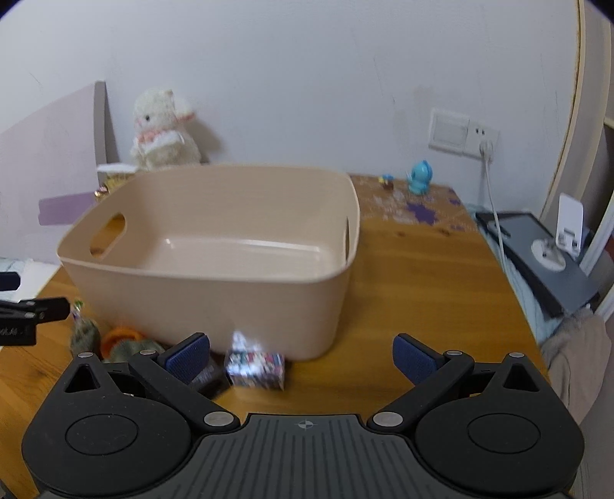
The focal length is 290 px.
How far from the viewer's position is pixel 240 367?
0.230 metres

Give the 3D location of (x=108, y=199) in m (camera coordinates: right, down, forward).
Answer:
(-0.248, -0.087, 0.288)

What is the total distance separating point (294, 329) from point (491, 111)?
630mm

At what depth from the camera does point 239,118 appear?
55.5 centimetres

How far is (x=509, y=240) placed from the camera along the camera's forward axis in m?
0.495

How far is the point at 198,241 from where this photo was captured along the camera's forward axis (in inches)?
15.67

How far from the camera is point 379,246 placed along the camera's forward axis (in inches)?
15.98

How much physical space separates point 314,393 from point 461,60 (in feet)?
2.125

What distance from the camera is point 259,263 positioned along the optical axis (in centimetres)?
36.7

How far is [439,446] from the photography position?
0.045 m

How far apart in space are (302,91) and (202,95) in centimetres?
22.4

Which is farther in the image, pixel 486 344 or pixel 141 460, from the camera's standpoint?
pixel 486 344

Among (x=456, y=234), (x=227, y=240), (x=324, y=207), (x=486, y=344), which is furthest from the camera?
(x=456, y=234)

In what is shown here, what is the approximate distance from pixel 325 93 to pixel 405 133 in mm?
189

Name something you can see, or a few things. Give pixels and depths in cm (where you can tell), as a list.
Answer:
- blue figurine (420, 179): 52.5 cm
- orange ring (119, 336)
- wall socket (462, 133): 51.0 cm
- beige plastic bin (215, 303): 19.4 cm
- small colourful printed box (255, 369): 23.1 cm

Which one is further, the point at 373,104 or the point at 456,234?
the point at 373,104

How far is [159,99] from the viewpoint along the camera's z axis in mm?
443

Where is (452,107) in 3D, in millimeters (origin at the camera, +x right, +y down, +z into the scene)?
(311, -344, 483)
